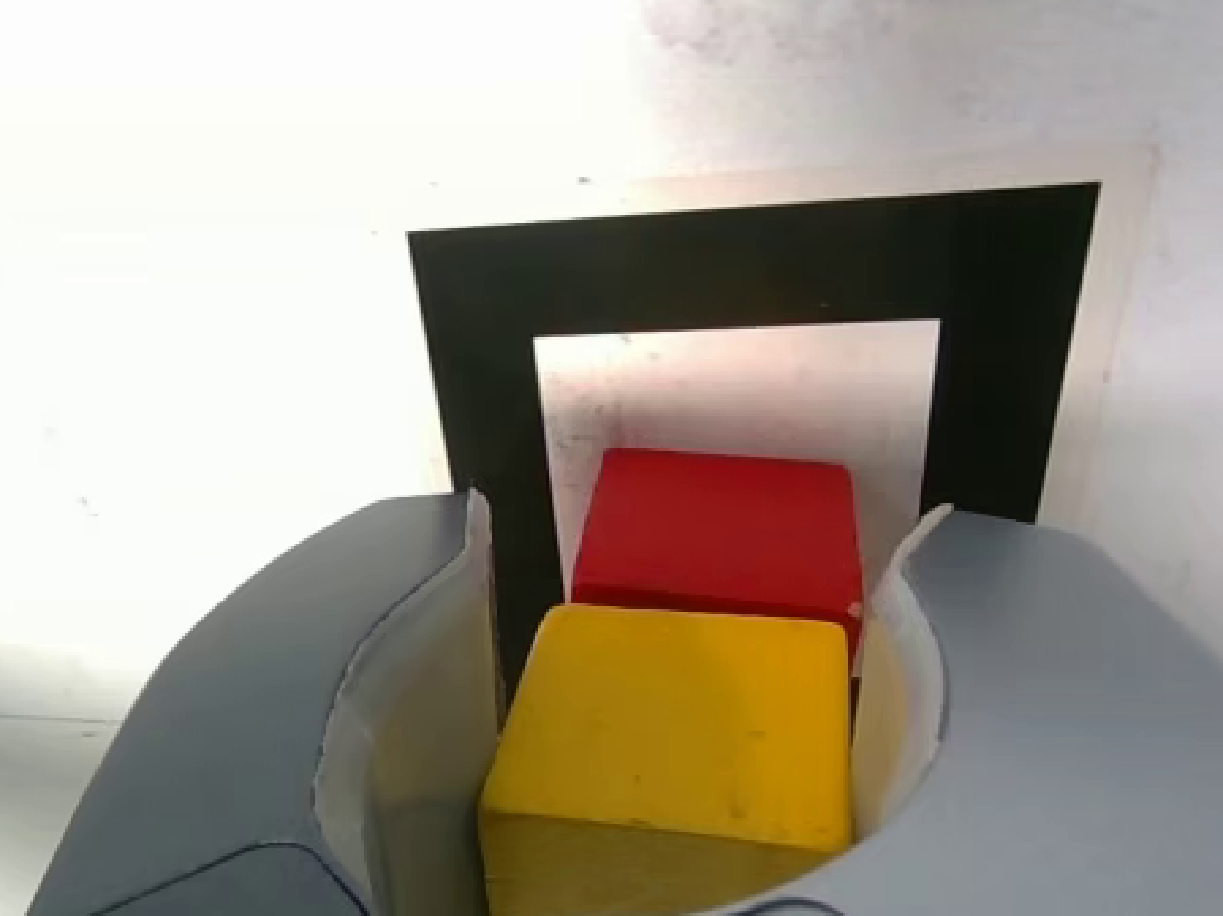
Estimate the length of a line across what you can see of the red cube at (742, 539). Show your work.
Actual span ≈ 4.0 cm
Edges: (590, 512), (860, 561)
Apparent span = √((860 − 590)² + (561 − 512)²) = 274 px
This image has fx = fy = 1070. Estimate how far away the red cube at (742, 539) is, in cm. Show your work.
Distance from the camera = focal length × actual span / apparent span = 1070 × 4.0 / 274 = 15.6 cm
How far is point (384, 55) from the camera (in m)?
0.150
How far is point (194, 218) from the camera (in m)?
0.171
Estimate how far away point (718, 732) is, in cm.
11.9
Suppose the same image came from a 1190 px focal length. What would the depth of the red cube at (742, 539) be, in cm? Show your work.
Distance from the camera = focal length × actual span / apparent span = 1190 × 4.0 / 274 = 17.4 cm
